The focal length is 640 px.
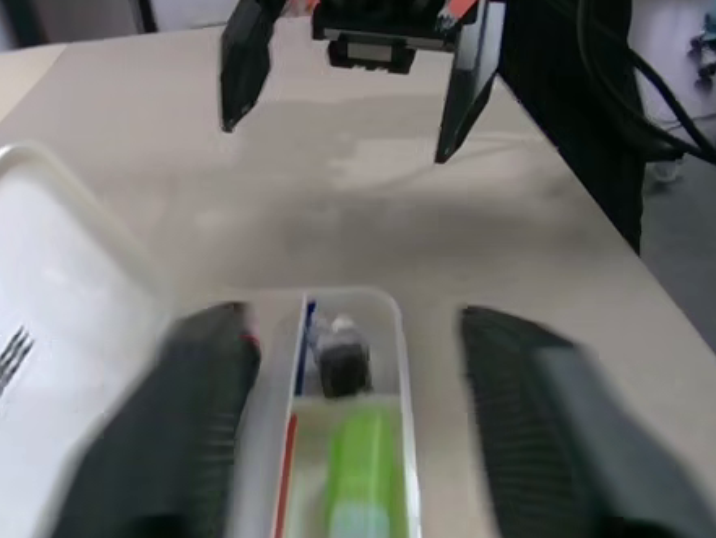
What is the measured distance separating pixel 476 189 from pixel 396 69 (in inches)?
3.90

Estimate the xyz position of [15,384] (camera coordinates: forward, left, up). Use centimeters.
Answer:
(18.9, 10.6, -3.6)

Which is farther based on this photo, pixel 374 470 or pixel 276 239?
pixel 276 239

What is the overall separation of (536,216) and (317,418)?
18.5 centimetres

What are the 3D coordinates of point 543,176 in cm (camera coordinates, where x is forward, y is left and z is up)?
(38.4, -10.7, 5.4)

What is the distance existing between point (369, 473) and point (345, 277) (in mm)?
132

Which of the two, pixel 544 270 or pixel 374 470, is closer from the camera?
pixel 374 470

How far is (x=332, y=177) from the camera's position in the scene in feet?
1.305

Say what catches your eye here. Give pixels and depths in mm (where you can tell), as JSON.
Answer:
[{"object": "green marker", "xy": [358, 522], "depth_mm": 181}, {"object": "table", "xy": [117, 155]}]

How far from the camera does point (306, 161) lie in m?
0.418

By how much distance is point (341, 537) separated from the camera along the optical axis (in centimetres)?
17.8

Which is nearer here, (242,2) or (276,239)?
(242,2)

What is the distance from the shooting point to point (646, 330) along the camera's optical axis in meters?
0.275

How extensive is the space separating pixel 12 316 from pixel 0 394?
27mm

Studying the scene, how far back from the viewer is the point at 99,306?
241mm

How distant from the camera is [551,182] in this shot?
1.239 feet

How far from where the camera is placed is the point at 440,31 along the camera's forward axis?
0.274 metres

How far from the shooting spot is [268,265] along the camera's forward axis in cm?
32.5
